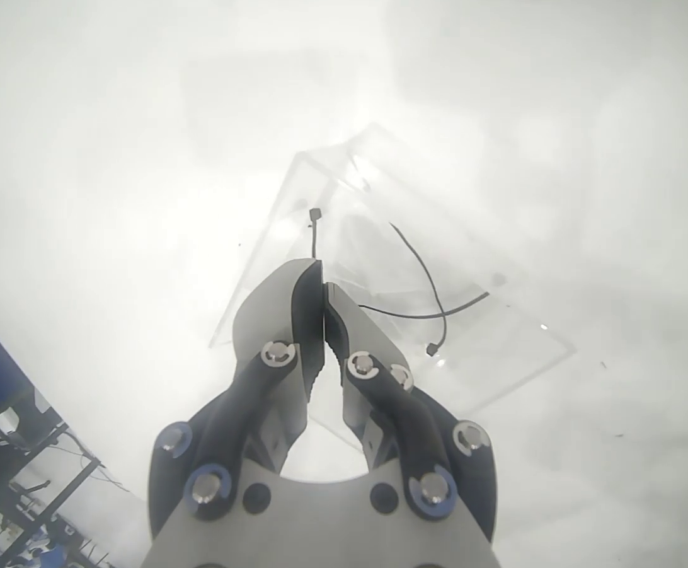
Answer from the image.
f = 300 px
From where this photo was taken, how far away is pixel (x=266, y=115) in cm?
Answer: Approximately 12.0 centimetres.
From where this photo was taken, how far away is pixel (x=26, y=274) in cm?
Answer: Approximately 22.2 centimetres.
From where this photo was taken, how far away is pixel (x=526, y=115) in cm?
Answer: Approximately 10.0 centimetres.
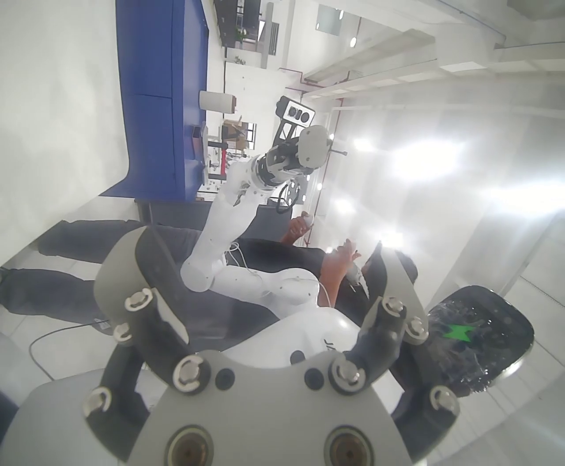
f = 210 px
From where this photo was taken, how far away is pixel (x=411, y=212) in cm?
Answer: Approximately 467.6 centimetres.
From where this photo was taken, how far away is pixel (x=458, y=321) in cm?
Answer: Approximately 37.2 centimetres.
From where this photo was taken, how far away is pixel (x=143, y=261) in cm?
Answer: Approximately 8.4 centimetres.
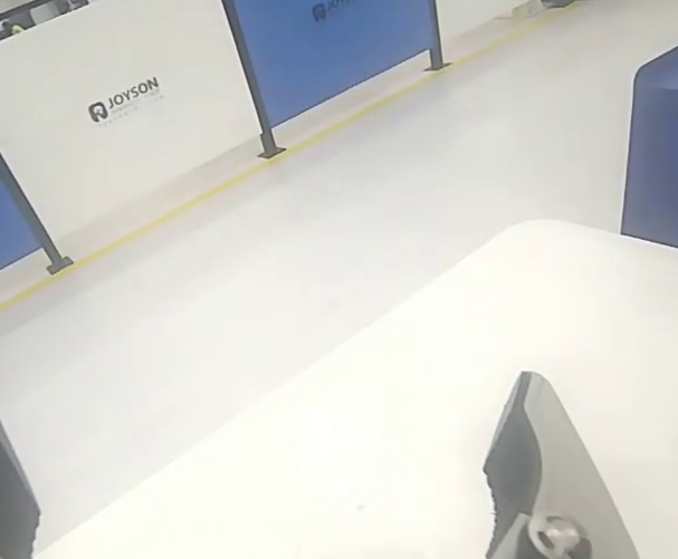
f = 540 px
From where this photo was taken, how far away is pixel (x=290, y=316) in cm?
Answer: Approximately 194.3 centimetres.
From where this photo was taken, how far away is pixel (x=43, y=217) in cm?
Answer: Approximately 271.5 centimetres.
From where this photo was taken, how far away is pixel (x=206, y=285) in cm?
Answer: Approximately 227.8 centimetres.
